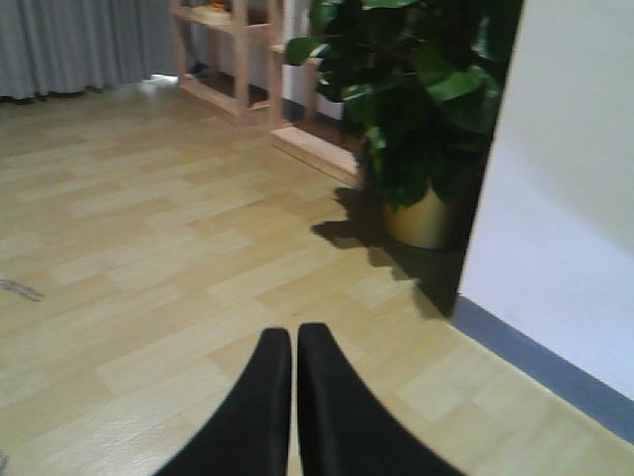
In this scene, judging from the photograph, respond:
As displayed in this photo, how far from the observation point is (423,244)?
76.12 inches

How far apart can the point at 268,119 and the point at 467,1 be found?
1.576 meters

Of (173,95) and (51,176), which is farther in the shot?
(173,95)

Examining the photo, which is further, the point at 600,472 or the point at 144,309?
the point at 144,309

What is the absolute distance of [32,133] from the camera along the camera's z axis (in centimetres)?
261.6

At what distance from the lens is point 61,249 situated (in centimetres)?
179.6

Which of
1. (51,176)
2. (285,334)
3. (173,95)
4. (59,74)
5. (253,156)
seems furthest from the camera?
(173,95)

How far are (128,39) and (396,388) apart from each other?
2686mm

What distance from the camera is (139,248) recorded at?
183.8 centimetres

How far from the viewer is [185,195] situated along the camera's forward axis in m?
2.192

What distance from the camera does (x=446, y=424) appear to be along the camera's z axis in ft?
4.324

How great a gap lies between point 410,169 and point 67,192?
52.54 inches

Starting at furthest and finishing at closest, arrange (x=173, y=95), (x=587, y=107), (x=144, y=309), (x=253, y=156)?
(x=173, y=95)
(x=253, y=156)
(x=144, y=309)
(x=587, y=107)

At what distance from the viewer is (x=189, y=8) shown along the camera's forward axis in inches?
117.01

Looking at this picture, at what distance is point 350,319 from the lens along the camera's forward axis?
5.292 feet

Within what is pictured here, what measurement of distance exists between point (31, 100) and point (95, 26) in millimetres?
545

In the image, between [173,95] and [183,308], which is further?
[173,95]

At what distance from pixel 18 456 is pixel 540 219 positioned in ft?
4.068

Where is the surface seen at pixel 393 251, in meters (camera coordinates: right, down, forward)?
(0.265, 0.048, 1.942)

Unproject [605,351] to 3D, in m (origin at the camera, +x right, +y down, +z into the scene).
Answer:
(0.646, 0.254, 1.298)

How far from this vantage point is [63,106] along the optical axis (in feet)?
9.786

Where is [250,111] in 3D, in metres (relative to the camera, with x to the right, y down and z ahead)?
(-0.349, -0.660, 2.882)
